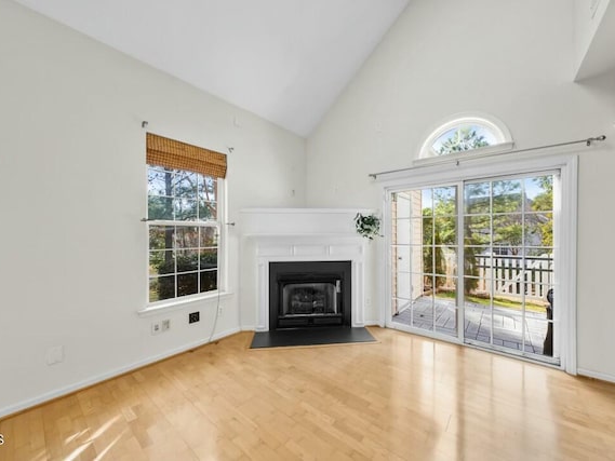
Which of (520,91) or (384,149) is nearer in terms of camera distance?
(520,91)

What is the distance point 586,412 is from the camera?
1.85 metres

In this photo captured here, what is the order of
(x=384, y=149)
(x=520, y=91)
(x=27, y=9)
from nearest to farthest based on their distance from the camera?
(x=27, y=9), (x=520, y=91), (x=384, y=149)

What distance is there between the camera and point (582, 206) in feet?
7.58

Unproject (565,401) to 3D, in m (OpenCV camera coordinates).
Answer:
(1.99, 1.32, 1.99)

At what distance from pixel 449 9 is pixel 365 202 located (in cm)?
242

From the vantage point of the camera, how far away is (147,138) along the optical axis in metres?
2.64

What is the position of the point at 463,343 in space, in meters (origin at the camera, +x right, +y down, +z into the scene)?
(1.79, 1.30, 2.98)

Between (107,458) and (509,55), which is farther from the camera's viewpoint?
(509,55)

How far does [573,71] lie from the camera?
2.31 m

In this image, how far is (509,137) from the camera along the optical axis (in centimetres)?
264

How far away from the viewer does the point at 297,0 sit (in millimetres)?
2731

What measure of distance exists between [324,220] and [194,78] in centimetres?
225

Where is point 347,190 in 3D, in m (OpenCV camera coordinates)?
(0.59, -0.59, 3.88)

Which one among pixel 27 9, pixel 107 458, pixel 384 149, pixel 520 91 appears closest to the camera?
pixel 107 458

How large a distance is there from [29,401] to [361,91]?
4.69m

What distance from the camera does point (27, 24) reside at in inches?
78.9

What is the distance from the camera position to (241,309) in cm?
349

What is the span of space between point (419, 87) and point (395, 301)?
2777mm

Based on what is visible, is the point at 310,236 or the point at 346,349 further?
the point at 310,236

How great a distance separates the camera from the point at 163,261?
2850 mm

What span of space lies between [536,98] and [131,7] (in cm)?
375

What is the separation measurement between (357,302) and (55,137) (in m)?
3.52
